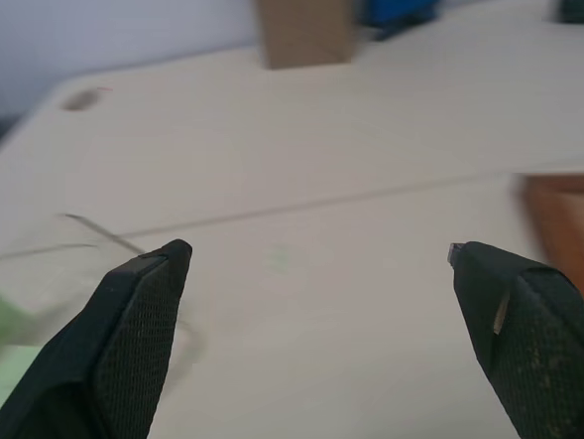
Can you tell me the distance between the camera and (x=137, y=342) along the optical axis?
0.069m

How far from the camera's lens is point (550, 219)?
0.225 meters

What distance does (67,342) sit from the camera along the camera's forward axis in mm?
60

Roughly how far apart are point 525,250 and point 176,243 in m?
0.205

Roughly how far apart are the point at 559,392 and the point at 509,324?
1.4 centimetres

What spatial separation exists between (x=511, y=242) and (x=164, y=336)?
215 millimetres

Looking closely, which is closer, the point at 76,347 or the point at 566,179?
the point at 76,347

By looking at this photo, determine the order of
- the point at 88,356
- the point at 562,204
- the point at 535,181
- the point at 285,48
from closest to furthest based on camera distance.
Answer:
the point at 88,356 → the point at 562,204 → the point at 535,181 → the point at 285,48

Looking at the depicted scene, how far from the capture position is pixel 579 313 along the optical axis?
62 millimetres

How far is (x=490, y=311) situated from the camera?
0.080m

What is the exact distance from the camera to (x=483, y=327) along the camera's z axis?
8.3cm

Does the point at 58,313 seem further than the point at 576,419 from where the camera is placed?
Yes

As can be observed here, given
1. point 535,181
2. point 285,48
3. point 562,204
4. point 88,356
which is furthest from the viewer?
point 285,48

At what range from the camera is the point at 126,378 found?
2.56 inches

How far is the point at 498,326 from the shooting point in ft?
0.254

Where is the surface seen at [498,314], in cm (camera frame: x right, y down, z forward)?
(4.1, 1.9, 7.7)

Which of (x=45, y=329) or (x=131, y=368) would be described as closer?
(x=131, y=368)

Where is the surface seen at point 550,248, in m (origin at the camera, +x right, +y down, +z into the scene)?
(0.141, 0.016, 0.212)

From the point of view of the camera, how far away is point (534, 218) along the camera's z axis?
236 mm

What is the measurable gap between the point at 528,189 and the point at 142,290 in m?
0.261

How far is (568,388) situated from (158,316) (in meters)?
0.073

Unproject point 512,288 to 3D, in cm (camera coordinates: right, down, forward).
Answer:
(4.1, 1.3, 7.2)

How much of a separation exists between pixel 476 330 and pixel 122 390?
0.073 meters
